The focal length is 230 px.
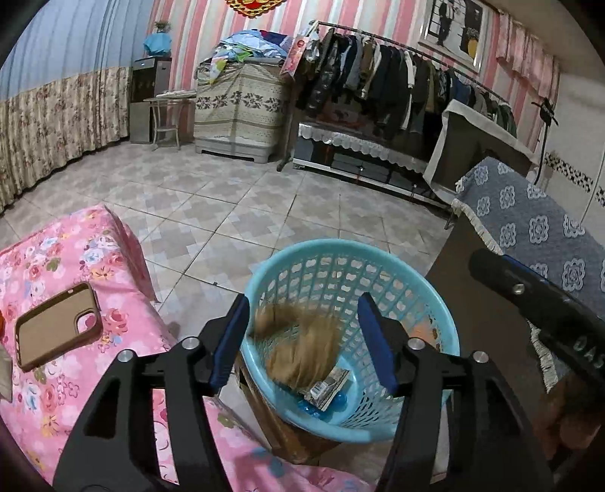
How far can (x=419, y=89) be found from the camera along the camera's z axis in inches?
50.01

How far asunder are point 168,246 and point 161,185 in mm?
660

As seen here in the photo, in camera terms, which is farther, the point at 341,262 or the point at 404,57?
the point at 404,57

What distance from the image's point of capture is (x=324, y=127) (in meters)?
1.77

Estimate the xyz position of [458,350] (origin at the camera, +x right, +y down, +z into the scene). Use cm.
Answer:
(17.1, 11.9, 19.2)

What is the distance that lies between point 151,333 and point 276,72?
6.074 ft

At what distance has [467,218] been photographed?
0.70m

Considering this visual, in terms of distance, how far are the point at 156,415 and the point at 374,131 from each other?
2295 millimetres

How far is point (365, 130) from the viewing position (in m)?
1.97

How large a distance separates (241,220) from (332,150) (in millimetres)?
1076

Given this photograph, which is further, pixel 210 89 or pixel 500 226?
pixel 210 89

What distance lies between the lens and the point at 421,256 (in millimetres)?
1254

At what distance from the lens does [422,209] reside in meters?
1.86

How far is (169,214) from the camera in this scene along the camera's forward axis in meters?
1.09

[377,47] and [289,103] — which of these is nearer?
[377,47]

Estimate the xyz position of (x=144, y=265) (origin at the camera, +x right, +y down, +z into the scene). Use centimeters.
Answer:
(-40.6, 6.2, 50.2)

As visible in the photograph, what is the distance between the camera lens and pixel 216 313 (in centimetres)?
72.2

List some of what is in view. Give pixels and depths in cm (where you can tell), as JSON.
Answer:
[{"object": "pink floral cover", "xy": [56, 265]}, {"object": "blue patterned cloth", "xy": [529, 227]}, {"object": "clothes rack", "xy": [378, 75], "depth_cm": 129.6}, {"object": "light blue plastic basket", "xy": [397, 261], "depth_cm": 29.8}, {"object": "brown phone case", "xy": [56, 325]}]
